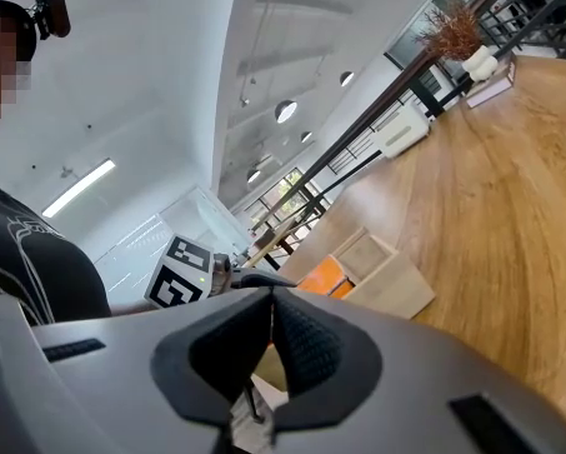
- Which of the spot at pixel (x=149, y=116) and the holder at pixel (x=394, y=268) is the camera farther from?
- the spot at pixel (x=149, y=116)
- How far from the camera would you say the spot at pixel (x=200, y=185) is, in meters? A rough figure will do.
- 3.5 m
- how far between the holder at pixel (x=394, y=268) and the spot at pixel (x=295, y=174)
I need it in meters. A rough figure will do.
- 6.5 m
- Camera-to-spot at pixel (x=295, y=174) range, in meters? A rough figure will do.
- 6.4 m
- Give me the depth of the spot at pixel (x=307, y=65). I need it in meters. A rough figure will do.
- 3.9 m
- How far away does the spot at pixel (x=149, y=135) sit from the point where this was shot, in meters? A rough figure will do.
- 2.7 m
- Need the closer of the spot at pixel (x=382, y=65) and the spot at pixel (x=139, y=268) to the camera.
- the spot at pixel (x=139, y=268)
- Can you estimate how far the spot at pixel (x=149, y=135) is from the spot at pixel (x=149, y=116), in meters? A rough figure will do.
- 0.4 m
